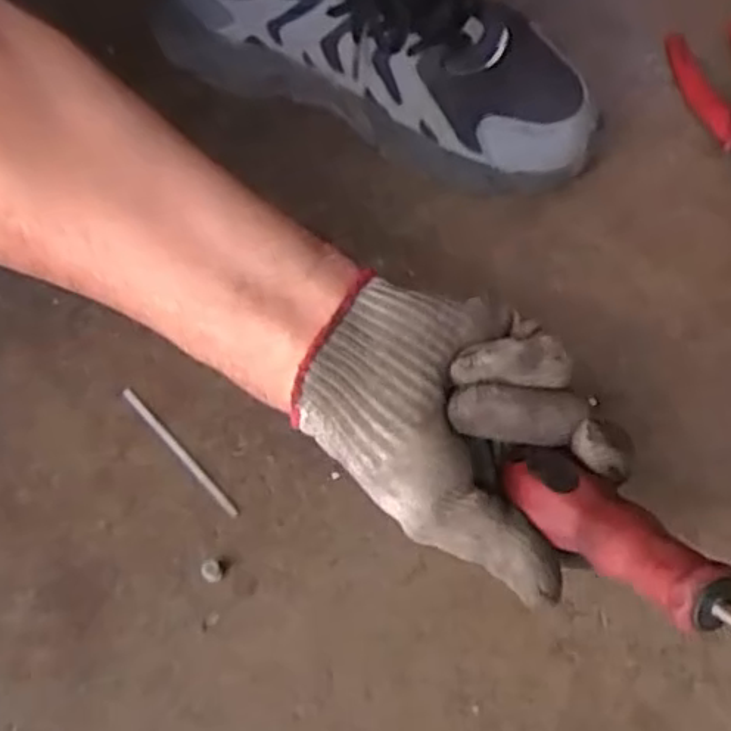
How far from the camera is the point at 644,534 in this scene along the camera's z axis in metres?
0.276

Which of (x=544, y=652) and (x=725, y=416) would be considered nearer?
(x=544, y=652)

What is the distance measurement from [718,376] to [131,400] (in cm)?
30.5

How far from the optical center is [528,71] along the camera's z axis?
1.556 ft

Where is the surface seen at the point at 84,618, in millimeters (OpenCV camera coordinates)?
(-130, 118, 403)

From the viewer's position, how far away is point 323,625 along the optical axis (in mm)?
391

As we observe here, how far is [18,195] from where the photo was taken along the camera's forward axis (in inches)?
12.21

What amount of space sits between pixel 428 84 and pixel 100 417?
0.816 feet

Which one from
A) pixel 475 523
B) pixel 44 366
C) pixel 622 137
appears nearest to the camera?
pixel 475 523

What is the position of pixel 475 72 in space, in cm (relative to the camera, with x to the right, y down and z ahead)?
(6.0, -15.7, 47.1)

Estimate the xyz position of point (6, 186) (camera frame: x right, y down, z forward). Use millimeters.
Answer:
(-124, -62, 309)

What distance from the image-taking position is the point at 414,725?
1.200ft

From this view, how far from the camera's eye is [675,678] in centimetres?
36.6

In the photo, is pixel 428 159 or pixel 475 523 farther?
pixel 428 159

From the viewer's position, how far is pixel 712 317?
1.478ft

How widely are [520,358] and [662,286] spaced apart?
17.9 centimetres

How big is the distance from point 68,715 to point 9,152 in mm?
239

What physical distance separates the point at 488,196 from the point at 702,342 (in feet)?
0.480

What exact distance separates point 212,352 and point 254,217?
0.054 metres

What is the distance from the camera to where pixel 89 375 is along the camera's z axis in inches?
18.56

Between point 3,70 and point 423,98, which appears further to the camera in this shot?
point 423,98

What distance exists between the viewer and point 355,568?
1.325 feet

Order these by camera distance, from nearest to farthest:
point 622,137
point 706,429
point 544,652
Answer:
1. point 544,652
2. point 706,429
3. point 622,137
